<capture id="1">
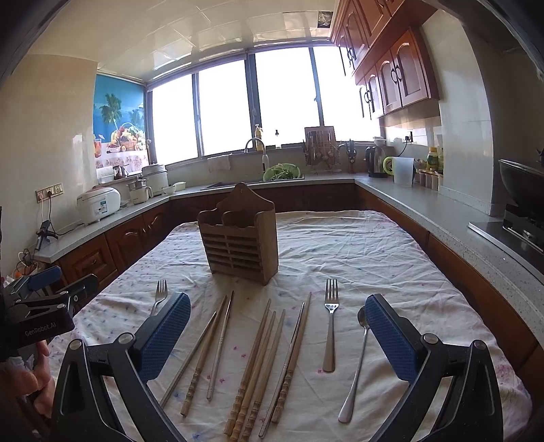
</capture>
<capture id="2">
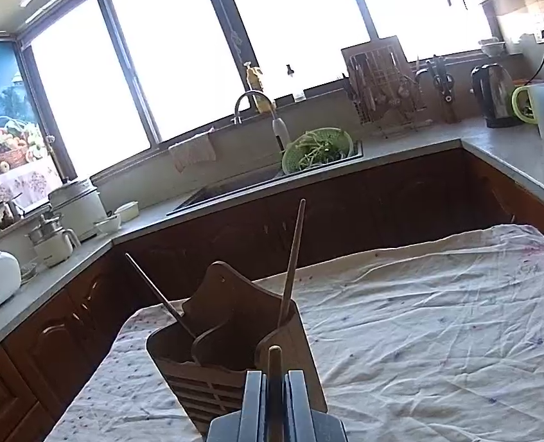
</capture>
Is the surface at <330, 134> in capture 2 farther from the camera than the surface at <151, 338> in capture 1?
yes
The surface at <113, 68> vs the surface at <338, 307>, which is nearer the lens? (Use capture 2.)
surface at <338, 307>
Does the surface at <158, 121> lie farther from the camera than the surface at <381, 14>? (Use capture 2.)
yes
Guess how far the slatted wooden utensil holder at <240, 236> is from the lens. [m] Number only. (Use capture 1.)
0.375
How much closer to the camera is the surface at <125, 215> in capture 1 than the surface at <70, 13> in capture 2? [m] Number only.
0.980
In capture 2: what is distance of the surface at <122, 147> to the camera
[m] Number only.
2.278
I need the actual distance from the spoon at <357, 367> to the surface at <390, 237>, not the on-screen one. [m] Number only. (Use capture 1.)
0.406
